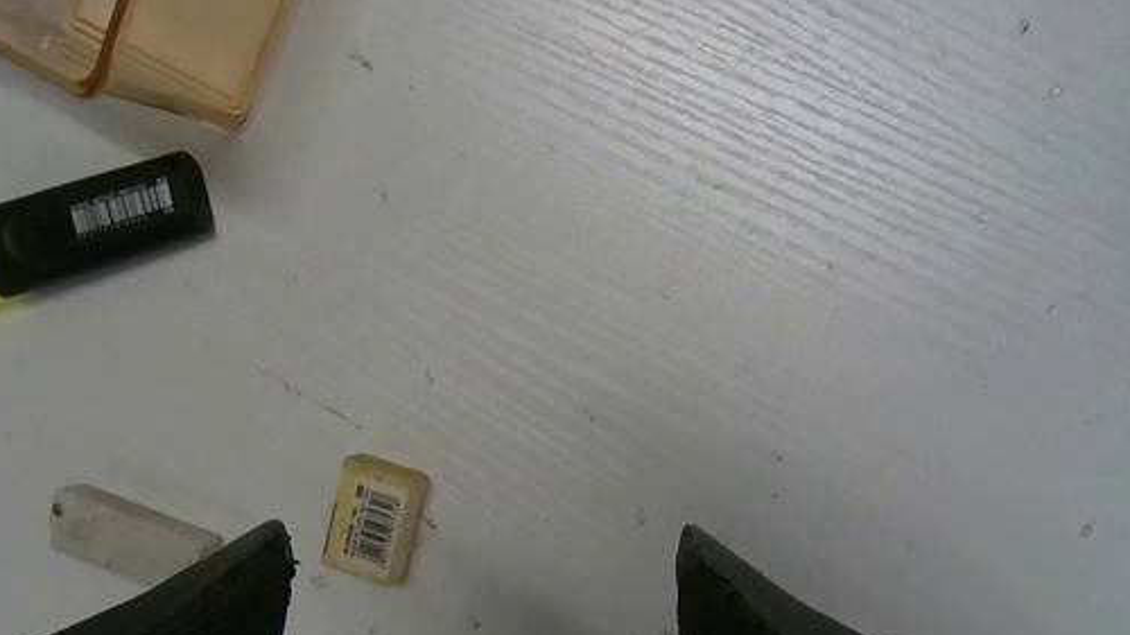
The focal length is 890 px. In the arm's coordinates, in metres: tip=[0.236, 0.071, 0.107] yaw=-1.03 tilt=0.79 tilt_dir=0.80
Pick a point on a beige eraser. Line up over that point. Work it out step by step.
Beige eraser: at (378, 493)
Where the gripper would land: (584, 463)
Gap right in the picture ≈ -0.055 m
Gap up in the picture ≈ -0.009 m
Picture right, in the arm's axes = (cos(yaw), sin(yaw)) = (cos(-1.03), sin(-1.03)) = (0.515, -0.857)
Picture up, in the arm's axes = (-sin(yaw), cos(yaw)) = (0.857, 0.515)
Move = gap right × picture right + gap up × picture up = -0.055 × (0.515, -0.857) + (-0.009) × (0.857, 0.515) = (-0.036, 0.042) m
Target = tip + move = (0.236, 0.071) + (-0.036, 0.042) = (0.200, 0.113) m
Length of the move = √((-0.036)² + 0.042²) = 0.055 m
Lined up before moving (within 0.02 m)? 0.055 ≥ 0.02, so no
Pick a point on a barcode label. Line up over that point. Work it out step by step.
Barcode label: at (134, 204)
Where the gripper would land: (584, 463)
Gap right in the picture ≈ -0.129 m
Gap up in the picture ≈ 0.072 m
Picture right, in the arm's axes = (cos(yaw), sin(yaw)) = (cos(-1.03), sin(-1.03)) = (0.515, -0.857)
Picture up, in the arm's axes = (-sin(yaw), cos(yaw)) = (0.857, 0.515)
Move = gap right × picture right + gap up × picture up = -0.129 × (0.515, -0.857) + 0.072 × (0.857, 0.515) = (-0.005, 0.148) m
Target = tip + move = (0.236, 0.071) + (-0.005, 0.148) = (0.231, 0.219) m
Length of the move = √((-0.005)² + 0.148²) = 0.148 m
Lined up before moving (within 0.02 m)? 0.148 ≥ 0.02, so no
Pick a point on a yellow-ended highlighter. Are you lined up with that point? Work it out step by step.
Yellow-ended highlighter: at (73, 229)
Where the gripper would land: (584, 463)
Gap right in the picture ≈ -0.150 m
Gap up in the picture ≈ 0.065 m
Picture right, in the arm's axes = (cos(yaw), sin(yaw)) = (cos(-1.03), sin(-1.03)) = (0.515, -0.857)
Picture up, in the arm's axes = (-sin(yaw), cos(yaw)) = (0.857, 0.515)
Move = gap right × picture right + gap up × picture up = -0.150 × (0.515, -0.857) + 0.065 × (0.857, 0.515) = (-0.022, 0.162) m
Target = tip + move = (0.236, 0.071) + (-0.022, 0.162) = (0.214, 0.233) m
Length of the move = √((-0.022)² + 0.162²) = 0.163 m
Lined up (within 0.02 m)? 0.163 ≥ 0.02, so no
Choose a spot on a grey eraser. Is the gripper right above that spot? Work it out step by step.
Grey eraser: at (107, 532)
Where the gripper would land: (584, 463)
Gap right in the picture ≈ -0.148 m
Gap up in the picture ≈ -0.027 m
Picture right, in the arm's axes = (cos(yaw), sin(yaw)) = (cos(-1.03), sin(-1.03)) = (0.515, -0.857)
Picture up, in the arm's axes = (-sin(yaw), cos(yaw)) = (0.857, 0.515)
Move = gap right × picture right + gap up × picture up = -0.148 × (0.515, -0.857) + (-0.027) × (0.857, 0.515) = (-0.099, 0.113) m
Target = tip + move = (0.236, 0.071) + (-0.099, 0.113) = (0.137, 0.184) m
Length of the move = √((-0.099)² + 0.113²) = 0.150 m
Lined up (within 0.02 m)? 0.150 ≥ 0.02, so no
